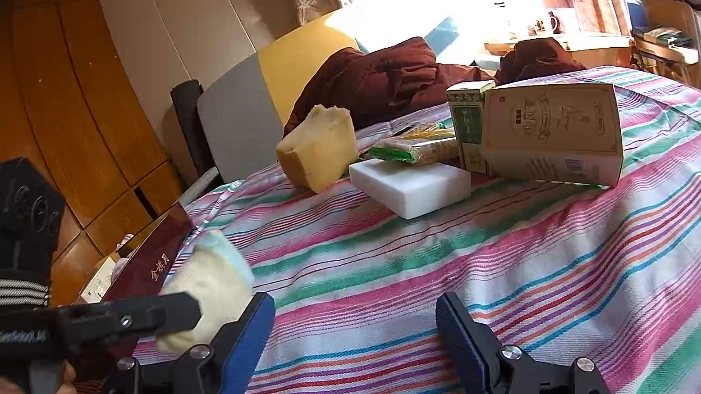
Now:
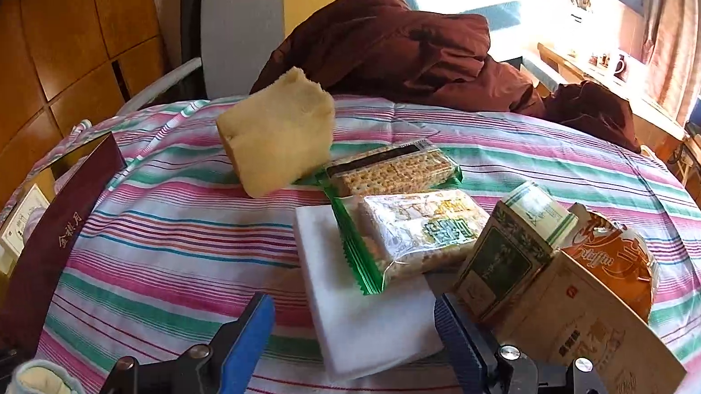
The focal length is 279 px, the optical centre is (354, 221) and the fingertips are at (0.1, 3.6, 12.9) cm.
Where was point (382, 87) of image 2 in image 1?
[375, 117]
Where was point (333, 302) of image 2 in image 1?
[390, 180]
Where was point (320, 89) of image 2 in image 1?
[337, 108]
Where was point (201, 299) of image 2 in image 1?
[300, 244]
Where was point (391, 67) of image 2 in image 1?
[375, 98]
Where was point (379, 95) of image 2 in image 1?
[375, 122]
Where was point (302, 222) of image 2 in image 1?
[357, 167]
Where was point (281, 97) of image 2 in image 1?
[314, 122]
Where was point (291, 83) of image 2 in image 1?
[317, 114]
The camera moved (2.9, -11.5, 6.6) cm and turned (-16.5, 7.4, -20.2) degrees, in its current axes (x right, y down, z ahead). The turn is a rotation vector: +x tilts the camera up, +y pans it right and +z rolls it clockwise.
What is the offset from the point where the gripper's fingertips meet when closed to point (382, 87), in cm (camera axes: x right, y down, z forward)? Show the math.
In image 1: (375, 117)
Lens distortion: small
With the camera's turn undone = (375, 117) rotated by (16.5, -7.4, 20.2) degrees = (395, 25)
Shift in y = 25 − 87 = -62 px
Pixels from centre = 25 − 221 = -196 px
Depth = (focal length × move down − pixels from centre × move ahead) / shift = (279 × (-11.5) − (-196) × 6.6) / (-62) = (-3208.5 − (-1293.6)) / (-62) = -1914.9 / (-62) = 30.9 cm
Right of the camera ≈ 3.4 cm
Down from the camera ≈ -16.3 cm
Offset = (right, down, depth) − fingertips = (3.4, -16.3, 30.9) − (0.1, 3.6, 12.9) = (3.3, -19.9, 18.0) cm
Between the fingers? no
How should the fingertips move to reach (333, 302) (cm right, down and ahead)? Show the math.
In image 1: (390, 180)
Lens distortion: small
With the camera's turn undone = (390, 180) rotated by (16.5, -7.4, 20.2) degrees = (383, 105)
Shift in y = 105 − 302 = -197 px
Pixels from centre = 105 − 221 = -116 px
Depth = (focal length × move down − pixels from centre × move ahead) / shift = (279 × (-11.5) − (-116) × 6.6) / (-197) = (-3208.5 − (-765.6)) / (-197) = -2442.9 / (-197) = 12.4 cm
Right of the camera = (x − centre x) × depth / focal length = (333 − 354) × 12.4 / 279 = -0.9 cm
Down from the camera = (y − centre y) × depth / focal length = (302 − 221) × 12.4 / 279 = 3.6 cm
Offset = (right, down, depth) − fingertips = (-0.9, 3.6, 12.4) − (0.1, 3.6, 12.9) = (-1.0, 0.0, -0.5) cm
Between the fingers? yes
